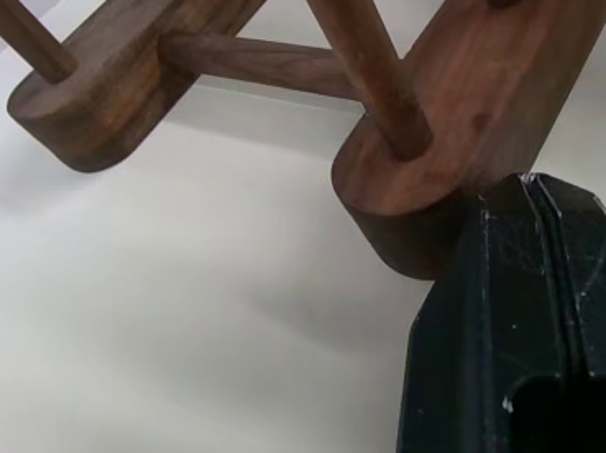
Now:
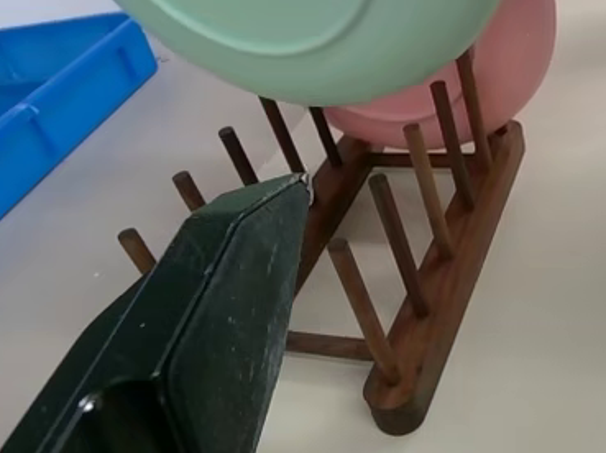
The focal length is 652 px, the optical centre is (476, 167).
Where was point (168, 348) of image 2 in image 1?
on the gripper
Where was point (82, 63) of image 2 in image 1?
out of view
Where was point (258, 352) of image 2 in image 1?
on the gripper
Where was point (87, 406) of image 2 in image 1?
on the gripper
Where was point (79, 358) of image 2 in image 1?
on the gripper
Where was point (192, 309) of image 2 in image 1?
on the gripper
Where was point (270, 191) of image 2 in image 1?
on the gripper
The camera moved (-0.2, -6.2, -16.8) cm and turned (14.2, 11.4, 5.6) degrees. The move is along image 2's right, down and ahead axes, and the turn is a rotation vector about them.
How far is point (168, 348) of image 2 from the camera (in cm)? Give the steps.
Same point in image 1: it moves with the camera, so can't triangulate
Estimated depth ≈ 6.1 cm
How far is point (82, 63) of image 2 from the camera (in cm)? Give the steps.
Same point in image 1: out of view, so can't triangulate
Estimated depth ≈ 59.0 cm
